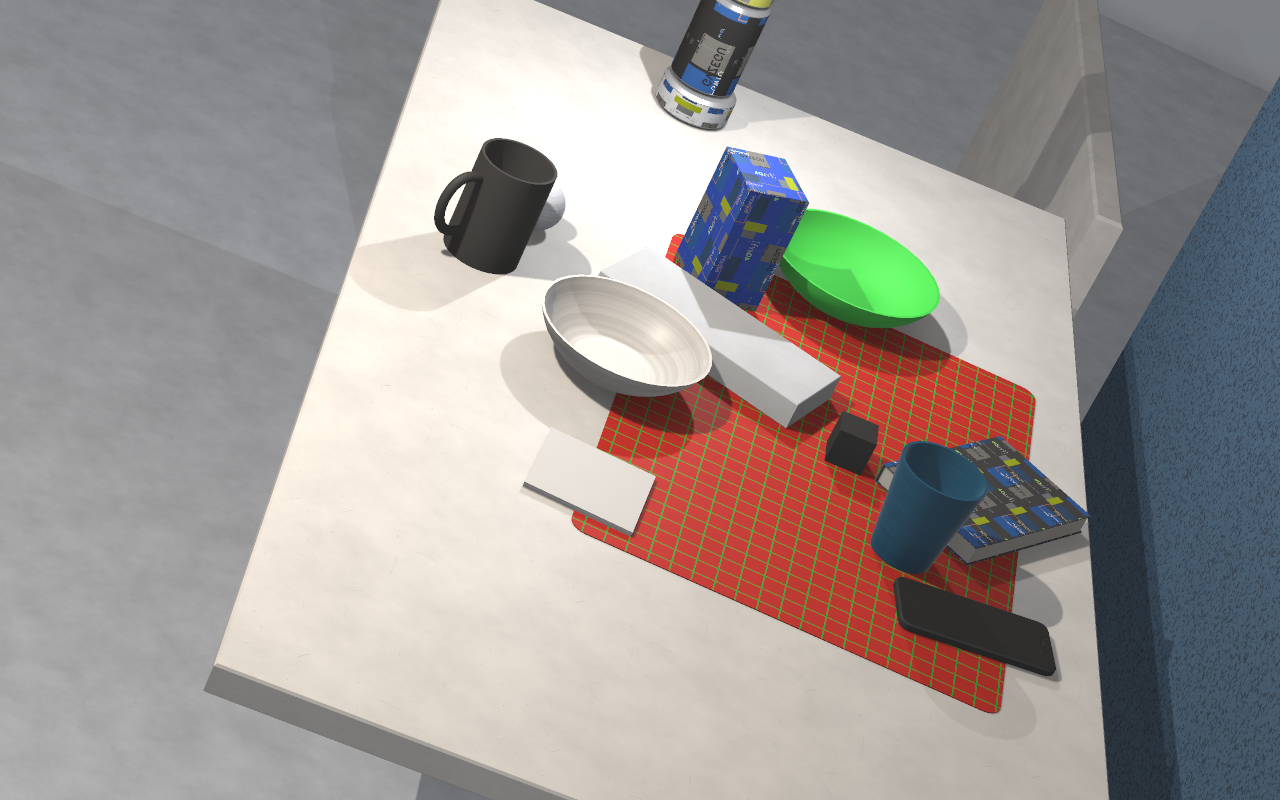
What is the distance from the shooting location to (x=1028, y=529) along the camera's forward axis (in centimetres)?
300.3

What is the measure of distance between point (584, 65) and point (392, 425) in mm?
846

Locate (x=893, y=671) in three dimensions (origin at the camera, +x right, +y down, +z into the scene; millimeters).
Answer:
(218, 234, 2755)

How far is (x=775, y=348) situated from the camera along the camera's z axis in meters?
3.080

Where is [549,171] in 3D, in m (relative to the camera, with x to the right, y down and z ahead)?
(-0.086, -0.217, 3.041)

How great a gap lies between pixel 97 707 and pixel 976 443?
3.371 ft

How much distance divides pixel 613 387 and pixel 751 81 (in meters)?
2.619

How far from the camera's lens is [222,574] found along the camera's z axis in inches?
147.65

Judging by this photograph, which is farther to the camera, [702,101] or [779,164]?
[702,101]

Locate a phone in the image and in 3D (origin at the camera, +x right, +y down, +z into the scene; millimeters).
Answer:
[973,626], at (297, 202, 2848)

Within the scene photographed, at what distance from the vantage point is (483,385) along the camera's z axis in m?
2.872

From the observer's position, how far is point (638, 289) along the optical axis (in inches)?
119.49

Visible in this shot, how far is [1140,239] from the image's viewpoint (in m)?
5.573

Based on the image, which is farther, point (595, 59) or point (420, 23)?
point (420, 23)

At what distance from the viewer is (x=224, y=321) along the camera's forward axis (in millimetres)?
4198

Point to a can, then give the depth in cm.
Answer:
(693, 104), 346.0 cm

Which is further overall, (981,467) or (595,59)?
(595,59)

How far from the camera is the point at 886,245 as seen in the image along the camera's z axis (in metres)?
3.336

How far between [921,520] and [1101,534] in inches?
29.45
